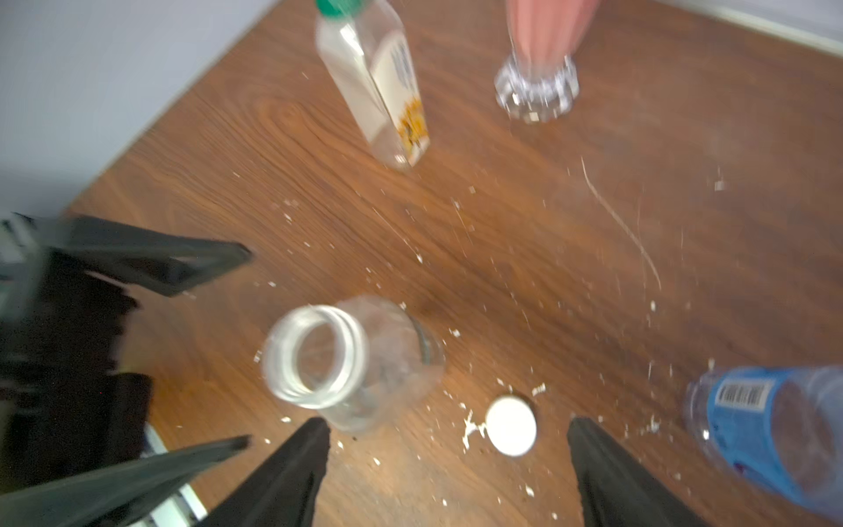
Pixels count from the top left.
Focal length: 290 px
(1) Treating the picture as a map oriented with north at the top, which is further south: the plain white round cap at (510, 420) or the squarish bottle at (361, 41)?
[A] the plain white round cap
[B] the squarish bottle
Solution: [A]
(2) In the camera view, does sliding the squarish bottle at (361, 41) away from the plain white round cap at (510, 420) mean moving it left or right?
[A] left
[B] right
Solution: [A]
(3) Fill the blank with left or right so the sentence is incorrect for the camera view: 'The gripper is not to the ___ of the plain white round cap at (510, 420).'
[A] right
[B] left
Solution: [B]
